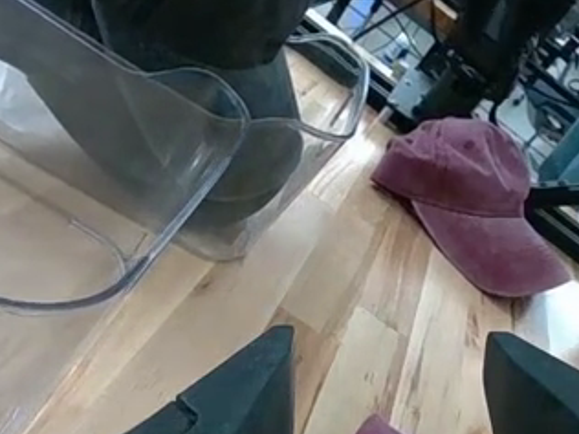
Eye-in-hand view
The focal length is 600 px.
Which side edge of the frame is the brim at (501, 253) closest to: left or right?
Right
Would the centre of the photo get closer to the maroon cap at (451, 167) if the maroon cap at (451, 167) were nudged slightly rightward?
No
